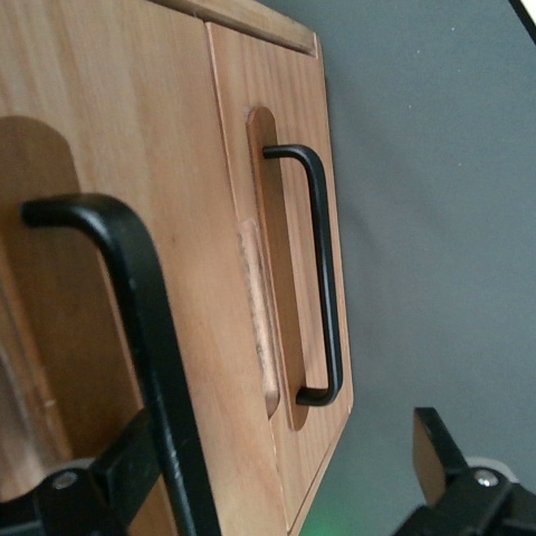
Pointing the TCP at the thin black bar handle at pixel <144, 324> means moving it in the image up.
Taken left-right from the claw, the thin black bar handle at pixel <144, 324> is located 0.033 meters left.
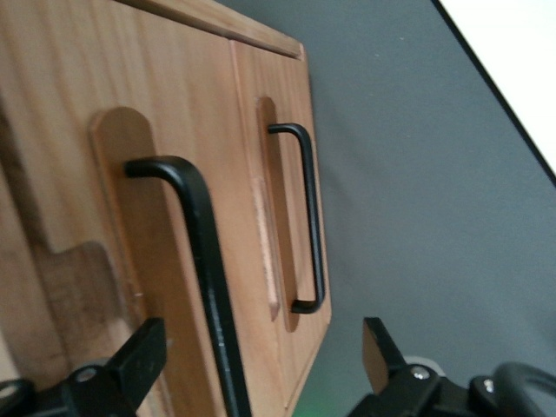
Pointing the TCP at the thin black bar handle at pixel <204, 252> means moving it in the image up.
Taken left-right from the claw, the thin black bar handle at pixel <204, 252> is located 0.021 meters left.
